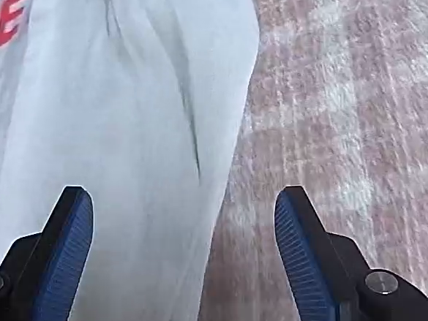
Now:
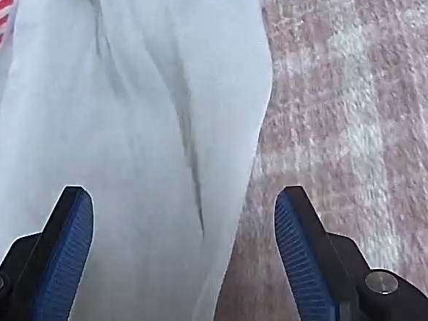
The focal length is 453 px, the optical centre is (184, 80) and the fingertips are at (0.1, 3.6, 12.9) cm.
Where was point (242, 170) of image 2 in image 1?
[233, 127]
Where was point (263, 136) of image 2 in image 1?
[252, 97]
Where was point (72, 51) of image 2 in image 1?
[84, 34]
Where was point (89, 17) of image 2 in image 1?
[100, 3]
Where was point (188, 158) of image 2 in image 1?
[187, 116]
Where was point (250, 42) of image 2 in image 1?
[241, 17]
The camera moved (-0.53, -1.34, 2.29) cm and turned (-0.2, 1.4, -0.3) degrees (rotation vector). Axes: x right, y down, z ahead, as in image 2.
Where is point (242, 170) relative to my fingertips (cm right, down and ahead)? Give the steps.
In image 1: (233, 127)
Lens distortion: small
Corrected for the turn = (233, 127) rotated by (0.2, -1.4, 0.3) degrees = (222, 126)
Disparity in y = 126 - 170 = -44 px
Pixels from centre = 126 - 80 = 46 px
Depth = (focal length · move down - pixels from centre · move ahead) / disparity = (453 · (-1.34) - 46 · 2.29) / (-44) = (-607.02 - 105.34) / (-44) = -712.36 / (-44) = 16.2 cm
Right of the camera = (x - centre x) · depth / focal length = (242 - 184) · 16.2 / 453 = 2.1 cm
Down from the camera = (y - centre y) · depth / focal length = (170 - 80) · 16.2 / 453 = 3.2 cm
Offset = (right, down, depth) - fingertips = (2.1, 3.2, 16.2) - (0.1, 3.6, 12.9) = (2.0, -0.4, 3.3) cm
If I closed now, would that point be between the fingertips? no
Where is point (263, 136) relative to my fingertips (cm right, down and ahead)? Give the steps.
In image 1: (252, 97)
Lens distortion: small
Corrected for the turn = (252, 97) rotated by (0.2, -1.4, 0.3) degrees = (241, 96)
Disparity in y = 96 - 136 = -40 px
Pixels from centre = 96 - 80 = 16 px
Depth = (focal length · move down - pixels from centre · move ahead) / disparity = (453 · (-1.34) - 16 · 2.29) / (-40) = (-607.02 - 36.64) / (-40) = -643.66 / (-40) = 16.1 cm
Right of the camera = (x - centre x) · depth / focal length = (263 - 184) · 16.1 / 453 = 2.8 cm
Down from the camera = (y - centre y) · depth / focal length = (136 - 80) · 16.1 / 453 = 2.0 cm
Offset = (right, down, depth) - fingertips = (2.8, 2.0, 16.1) - (0.1, 3.6, 12.9) = (2.7, -1.6, 3.2) cm
If I closed now, would that point be between the fingertips? no
